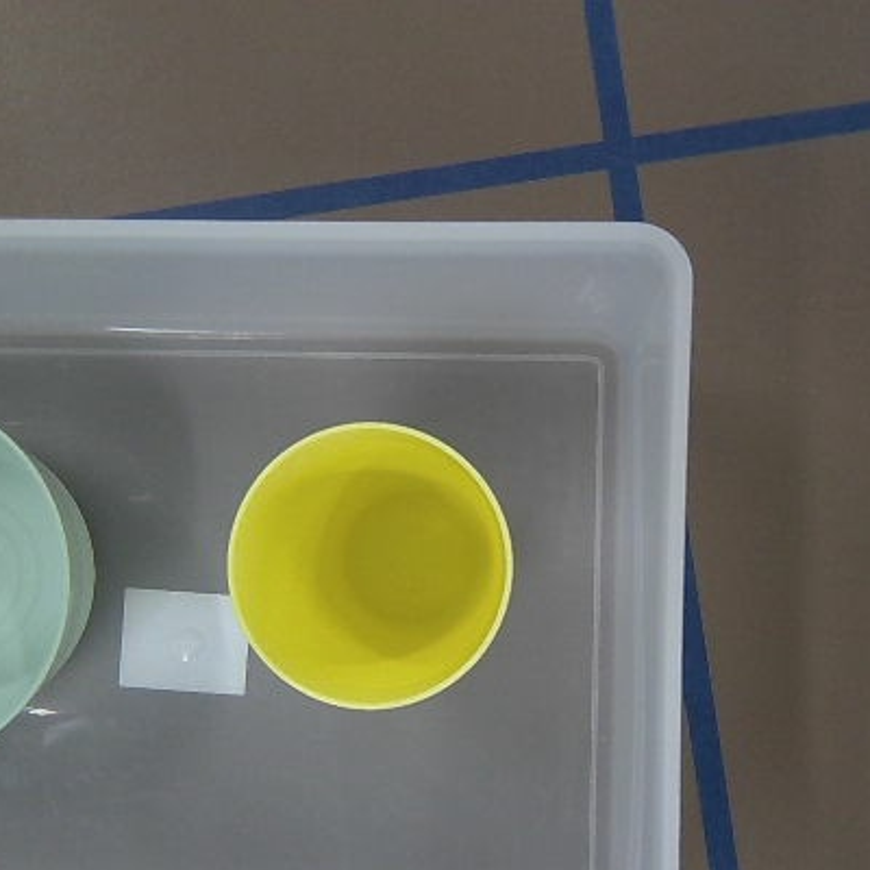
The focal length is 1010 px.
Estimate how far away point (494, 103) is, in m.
0.356
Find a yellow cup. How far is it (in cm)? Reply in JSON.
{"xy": [368, 564], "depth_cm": 34.8}
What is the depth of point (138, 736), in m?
0.357
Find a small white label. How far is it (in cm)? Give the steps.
Location: (185, 640)
Opposite edges: (181, 691), (188, 591)
Size in the image = √((188 - 181)² + (691 - 591)²) = 100 px
Physical size ≈ 3.5 cm
Depth = focal length · physical size / size in the image = 1010 · 3.5 / 100 = 35.4 cm
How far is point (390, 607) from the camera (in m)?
0.348
